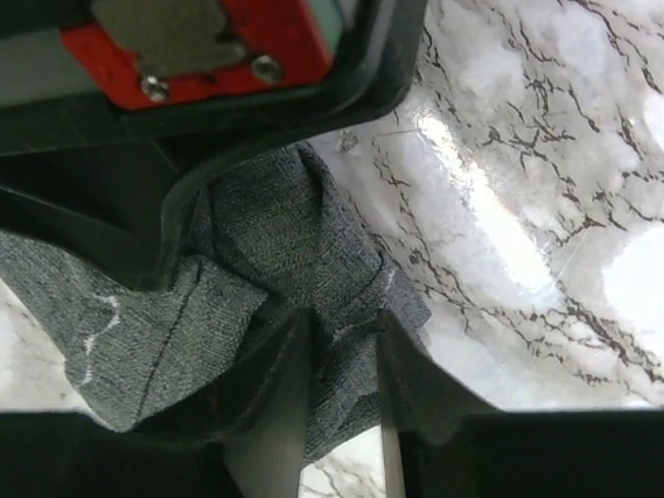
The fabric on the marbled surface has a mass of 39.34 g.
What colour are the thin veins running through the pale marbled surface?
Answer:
The veins are dark grey to black.
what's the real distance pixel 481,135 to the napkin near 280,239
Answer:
Approximately 6.6 cm.
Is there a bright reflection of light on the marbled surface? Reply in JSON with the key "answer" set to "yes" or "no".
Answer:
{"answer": "yes"}
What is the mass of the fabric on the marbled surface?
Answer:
The fabric has a mass of 39.34 g.
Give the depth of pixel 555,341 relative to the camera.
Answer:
Approximately 17.5 cm.
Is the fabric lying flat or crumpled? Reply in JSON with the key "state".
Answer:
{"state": "crumpled"}
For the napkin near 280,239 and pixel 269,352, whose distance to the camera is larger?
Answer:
The napkin near 280,239.
